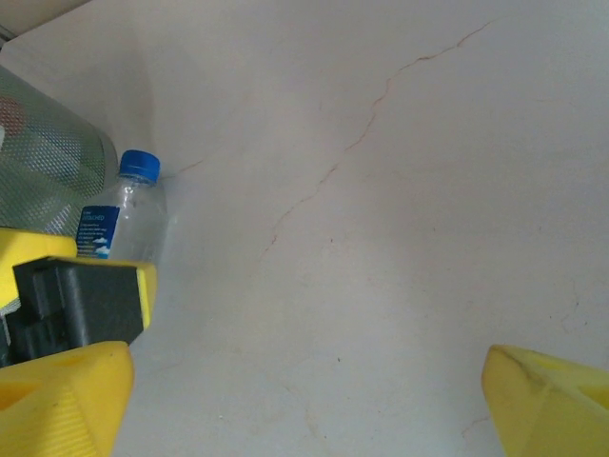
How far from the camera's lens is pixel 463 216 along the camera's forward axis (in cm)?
21.2

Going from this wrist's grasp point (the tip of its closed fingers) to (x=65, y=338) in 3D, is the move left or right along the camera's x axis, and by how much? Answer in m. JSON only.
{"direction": "left", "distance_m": 0.108}

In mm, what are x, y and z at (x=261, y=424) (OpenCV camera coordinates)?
(-25, 121, 229)

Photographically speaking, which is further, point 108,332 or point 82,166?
point 82,166

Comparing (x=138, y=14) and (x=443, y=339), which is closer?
(x=443, y=339)

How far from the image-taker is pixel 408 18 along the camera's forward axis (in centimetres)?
26.9

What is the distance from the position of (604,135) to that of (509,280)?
0.090 meters

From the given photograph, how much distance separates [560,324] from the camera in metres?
0.178

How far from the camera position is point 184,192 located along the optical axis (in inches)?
12.56

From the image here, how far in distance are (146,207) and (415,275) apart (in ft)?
0.702

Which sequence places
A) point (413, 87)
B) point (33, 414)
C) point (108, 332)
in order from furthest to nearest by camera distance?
point (413, 87) → point (108, 332) → point (33, 414)

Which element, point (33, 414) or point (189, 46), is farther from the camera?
point (189, 46)

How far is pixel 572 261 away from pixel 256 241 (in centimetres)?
18.9

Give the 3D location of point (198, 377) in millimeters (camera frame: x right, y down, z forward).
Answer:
(-72, 104, 259)

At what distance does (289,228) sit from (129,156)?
143mm

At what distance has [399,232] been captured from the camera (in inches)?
8.92

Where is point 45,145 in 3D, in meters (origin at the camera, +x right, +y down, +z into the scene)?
(-0.206, -0.067, 0.296)

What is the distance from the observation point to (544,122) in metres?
0.208

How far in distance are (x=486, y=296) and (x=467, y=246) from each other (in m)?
0.029

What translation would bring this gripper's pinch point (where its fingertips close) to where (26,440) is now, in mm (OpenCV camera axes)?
(-47, 1, -33)

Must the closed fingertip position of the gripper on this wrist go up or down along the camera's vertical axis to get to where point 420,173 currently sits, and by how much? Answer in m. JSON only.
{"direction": "up", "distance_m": 0.068}

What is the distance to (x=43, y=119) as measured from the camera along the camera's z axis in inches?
12.06

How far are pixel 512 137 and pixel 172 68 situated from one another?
0.323 metres

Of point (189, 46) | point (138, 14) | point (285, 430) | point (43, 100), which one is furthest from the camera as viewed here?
point (138, 14)

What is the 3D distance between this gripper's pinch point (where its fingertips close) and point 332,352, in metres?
0.136

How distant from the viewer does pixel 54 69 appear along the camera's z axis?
0.499 metres

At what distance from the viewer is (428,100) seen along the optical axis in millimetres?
243
